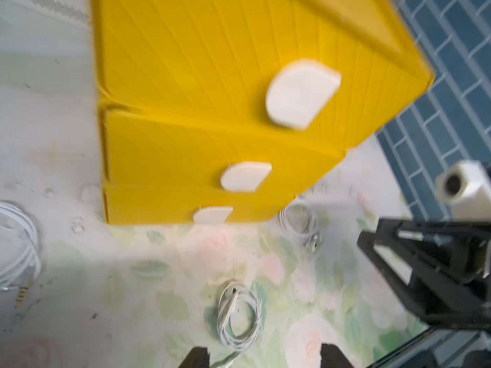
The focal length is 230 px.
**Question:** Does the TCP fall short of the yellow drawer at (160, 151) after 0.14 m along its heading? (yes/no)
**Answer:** no

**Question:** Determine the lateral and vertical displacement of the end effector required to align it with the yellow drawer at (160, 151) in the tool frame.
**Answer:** Go 6.4 cm left and 5.6 cm up.

